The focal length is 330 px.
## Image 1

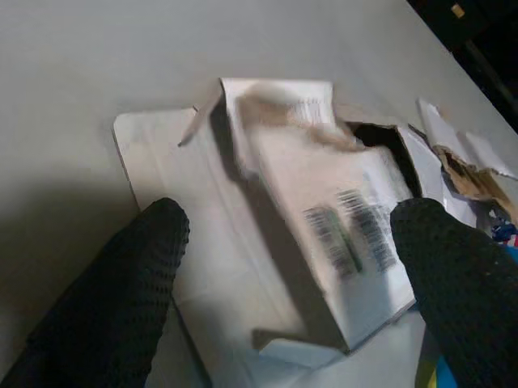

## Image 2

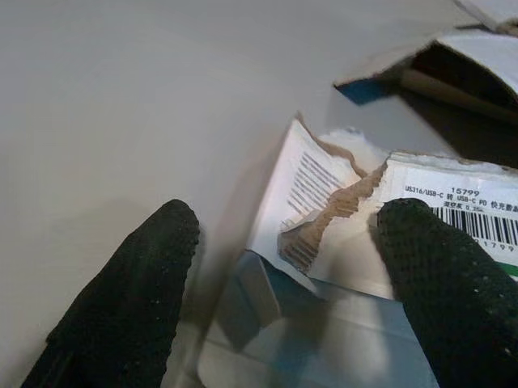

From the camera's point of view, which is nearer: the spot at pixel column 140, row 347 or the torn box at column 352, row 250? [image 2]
The spot at pixel column 140, row 347
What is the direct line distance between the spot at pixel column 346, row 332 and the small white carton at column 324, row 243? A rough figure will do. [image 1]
0.03m
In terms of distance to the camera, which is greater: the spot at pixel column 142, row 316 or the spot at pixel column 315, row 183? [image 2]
The spot at pixel column 315, row 183
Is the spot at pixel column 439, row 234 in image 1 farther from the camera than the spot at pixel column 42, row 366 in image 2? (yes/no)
Yes
